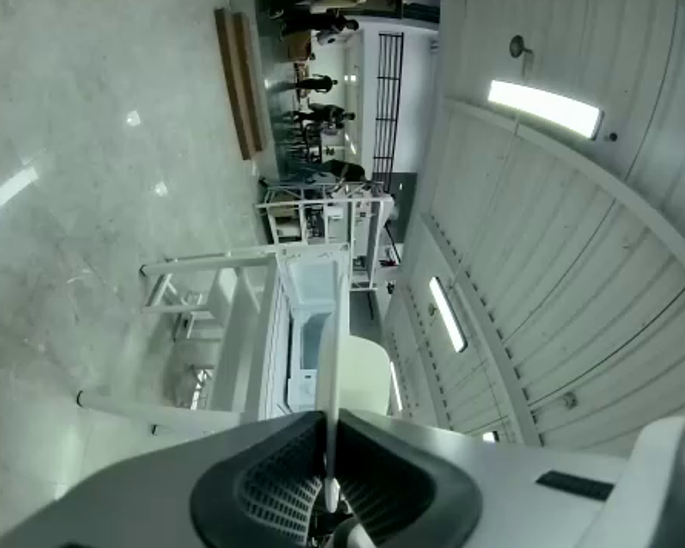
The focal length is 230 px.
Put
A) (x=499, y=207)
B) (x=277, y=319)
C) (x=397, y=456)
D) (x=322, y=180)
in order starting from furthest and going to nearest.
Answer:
(x=322, y=180) > (x=499, y=207) > (x=277, y=319) > (x=397, y=456)

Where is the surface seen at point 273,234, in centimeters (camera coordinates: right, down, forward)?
(-104.3, -60.9, 344.2)

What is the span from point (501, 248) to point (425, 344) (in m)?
2.48

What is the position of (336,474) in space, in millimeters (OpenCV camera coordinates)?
(-2, 96, 89)

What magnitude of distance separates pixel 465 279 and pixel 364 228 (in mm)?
1761

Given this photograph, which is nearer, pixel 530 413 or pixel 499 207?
pixel 530 413

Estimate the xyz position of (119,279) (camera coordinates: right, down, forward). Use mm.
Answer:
(-1023, 0, 813)

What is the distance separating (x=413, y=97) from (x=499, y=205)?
10.214 ft

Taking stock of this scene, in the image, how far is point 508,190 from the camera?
82.91 inches

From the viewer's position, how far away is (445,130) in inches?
118.48

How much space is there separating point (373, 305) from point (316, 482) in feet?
15.97

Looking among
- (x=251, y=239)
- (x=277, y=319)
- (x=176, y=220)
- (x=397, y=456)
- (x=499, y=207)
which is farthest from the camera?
(x=251, y=239)

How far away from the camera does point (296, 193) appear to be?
3.38 m

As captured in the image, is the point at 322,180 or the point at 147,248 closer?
the point at 147,248

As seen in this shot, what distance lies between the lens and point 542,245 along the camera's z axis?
174.7 centimetres

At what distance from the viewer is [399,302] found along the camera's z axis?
465.2cm

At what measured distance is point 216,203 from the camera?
75.77 inches

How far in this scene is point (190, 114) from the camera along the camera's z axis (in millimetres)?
1420

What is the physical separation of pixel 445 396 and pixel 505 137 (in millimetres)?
3719

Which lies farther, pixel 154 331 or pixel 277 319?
pixel 154 331

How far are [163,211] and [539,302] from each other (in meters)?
3.01

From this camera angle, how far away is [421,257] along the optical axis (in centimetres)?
430.2

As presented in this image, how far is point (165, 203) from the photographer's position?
1.20 metres
